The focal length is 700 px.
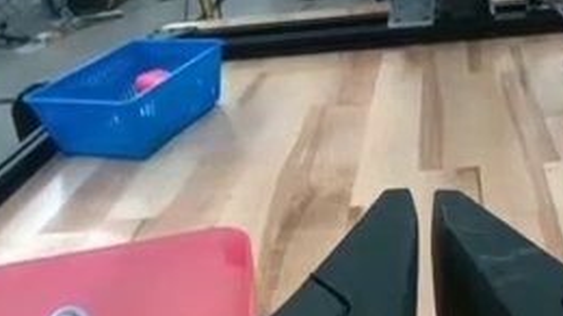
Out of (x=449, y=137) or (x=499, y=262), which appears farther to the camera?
(x=449, y=137)

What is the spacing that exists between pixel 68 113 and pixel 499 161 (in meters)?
0.316

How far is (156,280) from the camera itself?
1.194 feet

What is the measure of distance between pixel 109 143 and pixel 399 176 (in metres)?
0.227

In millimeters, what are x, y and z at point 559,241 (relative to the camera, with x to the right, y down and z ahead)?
(139, 42, 340)

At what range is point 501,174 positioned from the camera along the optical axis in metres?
0.391

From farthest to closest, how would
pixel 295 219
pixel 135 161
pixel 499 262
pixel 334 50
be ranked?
pixel 334 50 → pixel 135 161 → pixel 295 219 → pixel 499 262

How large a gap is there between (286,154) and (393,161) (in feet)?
0.239

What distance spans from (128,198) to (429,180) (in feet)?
0.619

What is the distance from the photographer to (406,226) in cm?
8.6

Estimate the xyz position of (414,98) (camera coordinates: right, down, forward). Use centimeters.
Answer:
(9.6, -4.3, 49.2)

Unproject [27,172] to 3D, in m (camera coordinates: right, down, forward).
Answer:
(-0.179, 0.009, 0.524)

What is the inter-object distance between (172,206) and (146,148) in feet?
0.306

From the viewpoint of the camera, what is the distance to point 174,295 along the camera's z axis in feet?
1.184

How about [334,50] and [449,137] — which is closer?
[449,137]

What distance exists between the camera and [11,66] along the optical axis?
2963 mm

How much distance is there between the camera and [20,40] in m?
3.219

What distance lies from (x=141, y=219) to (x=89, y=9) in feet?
10.880

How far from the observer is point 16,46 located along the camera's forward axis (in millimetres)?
3179

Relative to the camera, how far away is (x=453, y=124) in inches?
17.78

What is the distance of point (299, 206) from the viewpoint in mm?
404

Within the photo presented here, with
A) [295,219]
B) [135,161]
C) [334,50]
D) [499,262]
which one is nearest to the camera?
[499,262]
